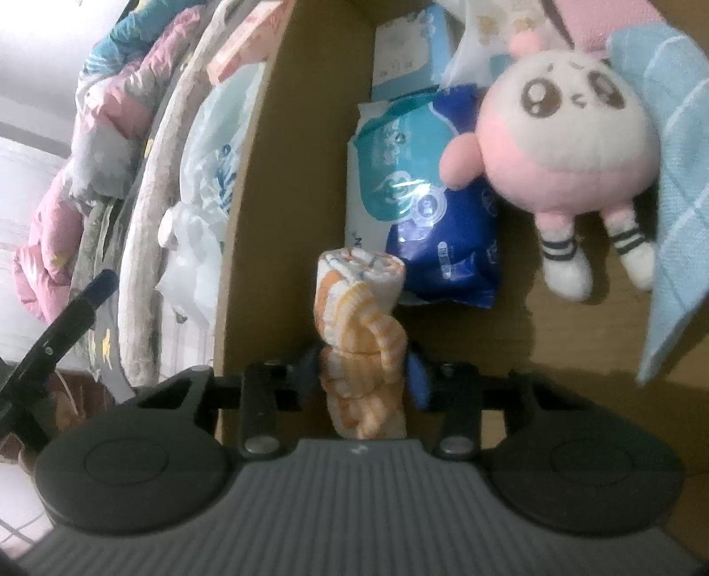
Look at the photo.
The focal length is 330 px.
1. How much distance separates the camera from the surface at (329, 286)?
Maybe 0.120 m.
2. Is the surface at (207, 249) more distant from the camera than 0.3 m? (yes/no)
No.
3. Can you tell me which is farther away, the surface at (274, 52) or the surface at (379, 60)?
Looks like the surface at (379, 60).
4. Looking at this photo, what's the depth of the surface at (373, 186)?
0.183 m from the camera.
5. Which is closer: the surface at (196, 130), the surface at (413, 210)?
The surface at (413, 210), by the look of it.
